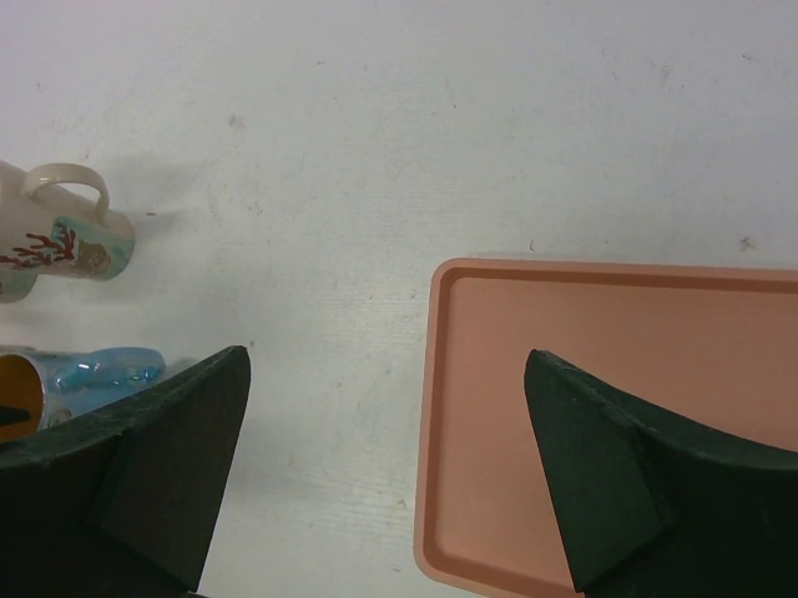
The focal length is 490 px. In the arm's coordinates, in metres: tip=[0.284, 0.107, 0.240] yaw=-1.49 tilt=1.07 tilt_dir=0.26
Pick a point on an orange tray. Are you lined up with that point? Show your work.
Orange tray: at (700, 341)
Spot straight below the gripper: (486, 372)
Gap right in the picture: about 0.141 m
Gap up in the picture: about 0.019 m
Picture right, in the arm's axes = (cos(yaw), sin(yaw)) = (cos(-1.49), sin(-1.49)) = (0.081, -0.997)
Picture up, in the arm's axes = (-sin(yaw), cos(yaw)) = (0.997, 0.081)
Move = gap right * picture right + gap up * picture up = 0.141 * (0.081, -0.997) + 0.019 * (0.997, 0.081) = (0.030, -0.139) m
Target = tip + move = (0.284, 0.107) + (0.030, -0.139) = (0.314, -0.032) m
Length of the move = sqrt(0.030^2 + (-0.139)^2) = 0.142 m
Lined up (within 0.02 m)? 0.142 >= 0.02, so no
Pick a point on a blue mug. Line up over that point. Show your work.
Blue mug: at (48, 389)
Spot straight below the gripper: (486, 372)
Gap right in the picture: about -0.308 m
Gap up in the picture: about -0.013 m
Picture right, in the arm's axes = (cos(yaw), sin(yaw)) = (cos(-1.49), sin(-1.49)) = (0.081, -0.997)
Picture up, in the arm's axes = (-sin(yaw), cos(yaw)) = (0.997, 0.081)
Move = gap right * picture right + gap up * picture up = -0.308 * (0.081, -0.997) + (-0.013) * (0.997, 0.081) = (-0.038, 0.306) m
Target = tip + move = (0.284, 0.107) + (-0.038, 0.306) = (0.246, 0.413) m
Length of the move = sqrt((-0.038)^2 + 0.306^2) = 0.308 m
Lined up before moving (within 0.02 m)? 0.308 >= 0.02, so no
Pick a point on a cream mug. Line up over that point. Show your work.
Cream mug: at (59, 233)
Spot straight below the gripper: (486, 372)
Gap right in the picture: about -0.353 m
Gap up in the picture: about 0.118 m
Picture right, in the arm's axes = (cos(yaw), sin(yaw)) = (cos(-1.49), sin(-1.49)) = (0.081, -0.997)
Picture up, in the arm's axes = (-sin(yaw), cos(yaw)) = (0.997, 0.081)
Move = gap right * picture right + gap up * picture up = -0.353 * (0.081, -0.997) + 0.118 * (0.997, 0.081) = (0.089, 0.361) m
Target = tip + move = (0.284, 0.107) + (0.089, 0.361) = (0.373, 0.468) m
Length of the move = sqrt(0.089^2 + 0.361^2) = 0.372 m
Lined up before moving (within 0.02 m)? 0.372 >= 0.02, so no
